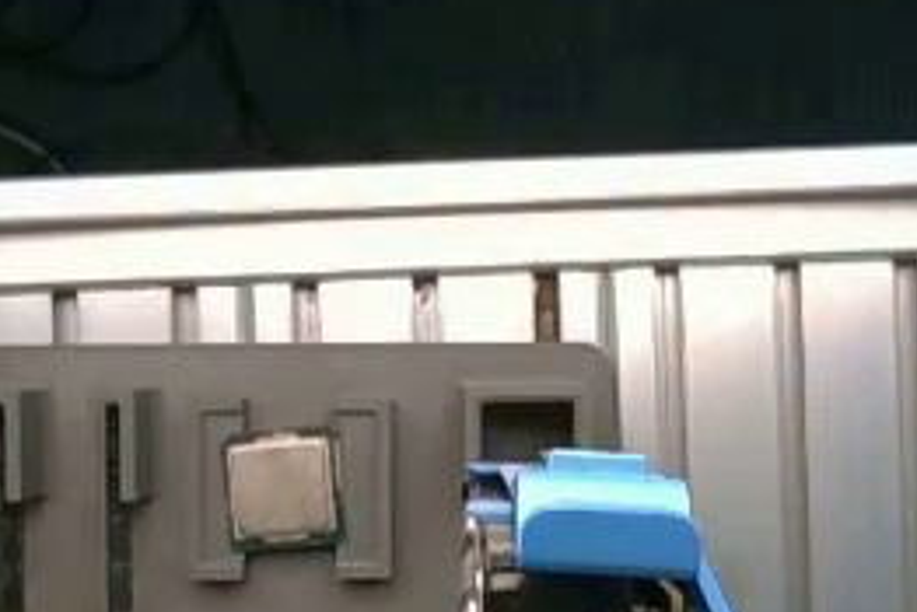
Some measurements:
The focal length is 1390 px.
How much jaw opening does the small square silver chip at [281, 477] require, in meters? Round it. about 0.03 m
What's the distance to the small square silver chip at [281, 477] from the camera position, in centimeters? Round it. about 44 cm
